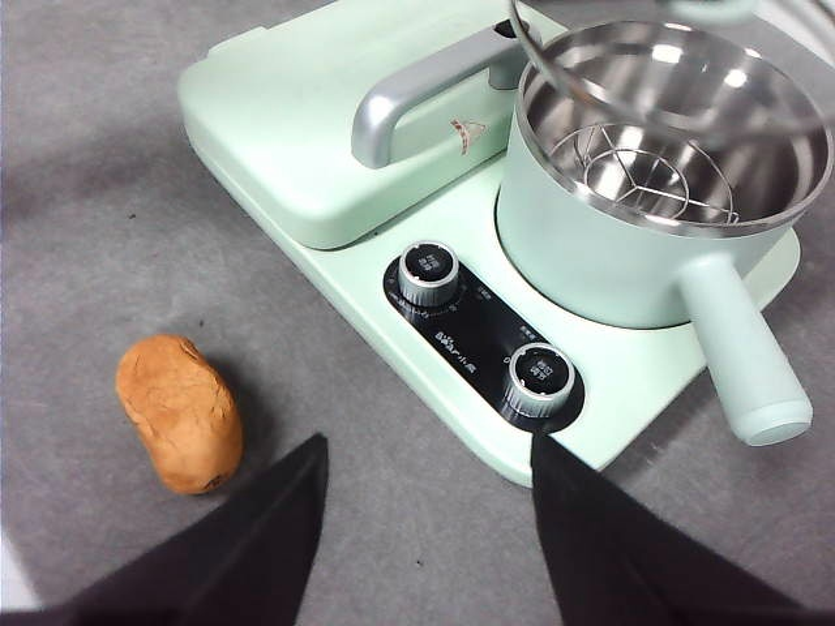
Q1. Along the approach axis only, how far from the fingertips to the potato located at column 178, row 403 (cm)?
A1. 16.3

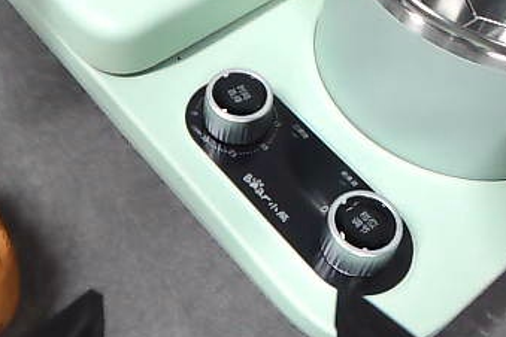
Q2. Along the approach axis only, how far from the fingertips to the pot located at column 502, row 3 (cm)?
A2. 25.8

